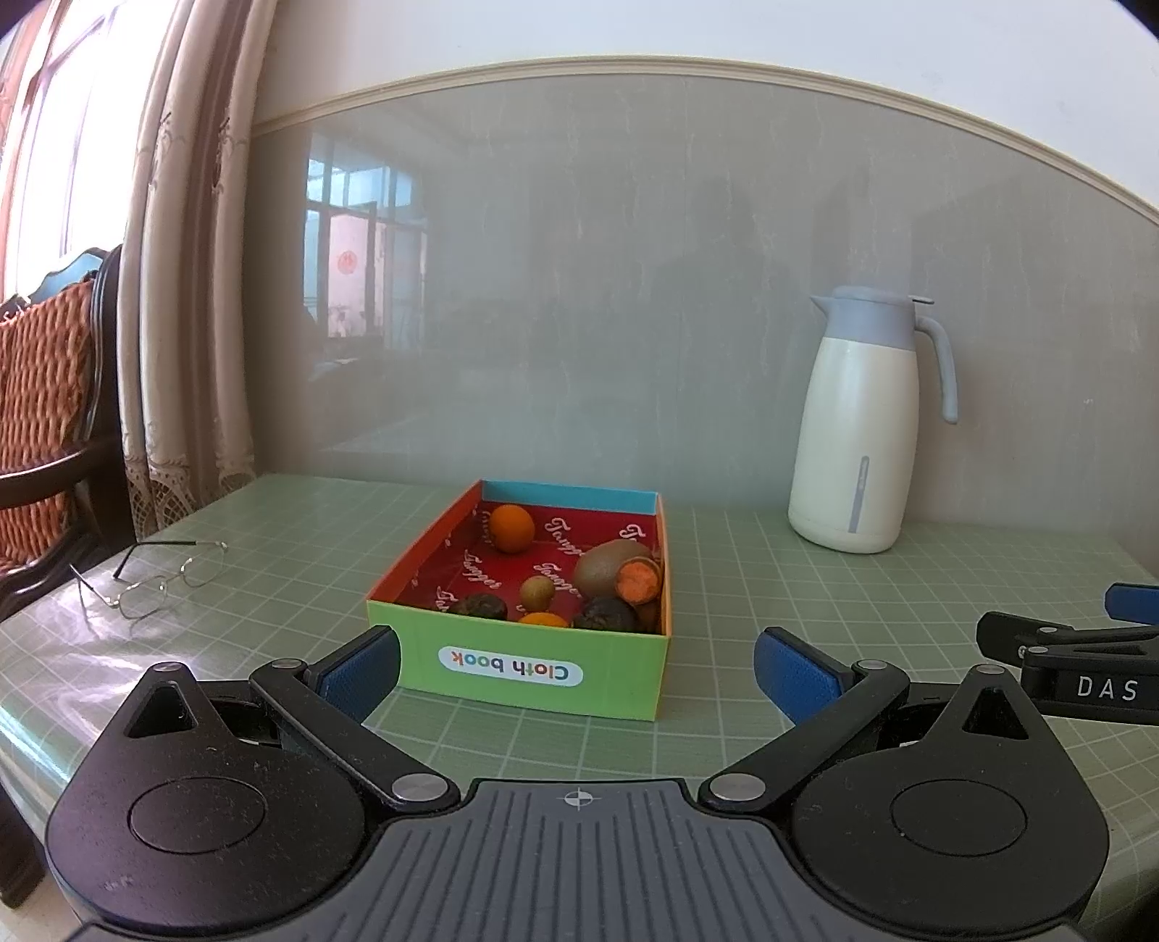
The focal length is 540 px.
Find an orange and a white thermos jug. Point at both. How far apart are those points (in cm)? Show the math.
Orange: at (513, 527), depth ~ 45.7 cm
White thermos jug: at (859, 423), depth ~ 46.0 cm
Difference in the image plane ~ 33.4 cm
Depth difference = 46.0 - 45.7 = 0.3 cm
Distance = sqrt(difference in the image plane**2 + depth difference**2) = sqrt(33.4**2 + 0.3**2) = 33.4 cm
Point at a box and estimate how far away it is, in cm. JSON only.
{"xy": [581, 672], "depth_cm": 26.8}
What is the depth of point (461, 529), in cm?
44.3
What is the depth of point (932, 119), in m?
0.434
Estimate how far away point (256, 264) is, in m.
0.634
